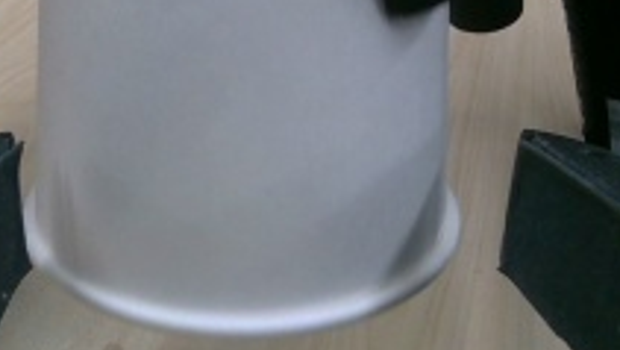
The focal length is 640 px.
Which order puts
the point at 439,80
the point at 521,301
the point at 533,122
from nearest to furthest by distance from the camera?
the point at 439,80, the point at 521,301, the point at 533,122

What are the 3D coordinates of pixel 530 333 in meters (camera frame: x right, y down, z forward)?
(0.073, 0.053, 0.236)

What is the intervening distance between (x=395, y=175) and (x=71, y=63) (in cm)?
5.3

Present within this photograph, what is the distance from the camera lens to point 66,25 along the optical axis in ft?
0.300

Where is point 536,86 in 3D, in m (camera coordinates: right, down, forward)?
(0.120, -0.049, 0.367)

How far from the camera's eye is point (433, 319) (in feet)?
0.756

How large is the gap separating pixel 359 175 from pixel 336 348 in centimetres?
12.5

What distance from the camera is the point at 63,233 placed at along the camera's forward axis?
9.1 centimetres

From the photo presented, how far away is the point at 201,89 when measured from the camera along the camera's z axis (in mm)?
88

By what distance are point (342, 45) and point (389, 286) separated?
43 millimetres

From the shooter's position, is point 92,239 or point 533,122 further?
point 533,122

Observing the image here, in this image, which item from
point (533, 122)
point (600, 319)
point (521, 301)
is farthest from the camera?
point (533, 122)

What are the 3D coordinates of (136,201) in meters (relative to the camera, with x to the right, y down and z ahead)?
(-0.027, 0.004, 0.097)

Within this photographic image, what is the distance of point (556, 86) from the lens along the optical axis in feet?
1.218

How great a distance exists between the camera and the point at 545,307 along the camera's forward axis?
0.316ft

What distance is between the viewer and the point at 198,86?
0.088 m

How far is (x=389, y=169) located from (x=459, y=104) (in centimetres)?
24.4

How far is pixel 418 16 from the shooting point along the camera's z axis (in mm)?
96

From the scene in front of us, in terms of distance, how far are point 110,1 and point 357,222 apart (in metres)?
0.050

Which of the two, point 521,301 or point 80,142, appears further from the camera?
point 521,301

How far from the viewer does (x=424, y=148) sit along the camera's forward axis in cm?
10.8

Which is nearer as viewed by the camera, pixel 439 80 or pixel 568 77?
pixel 439 80

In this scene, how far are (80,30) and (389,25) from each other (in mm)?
45
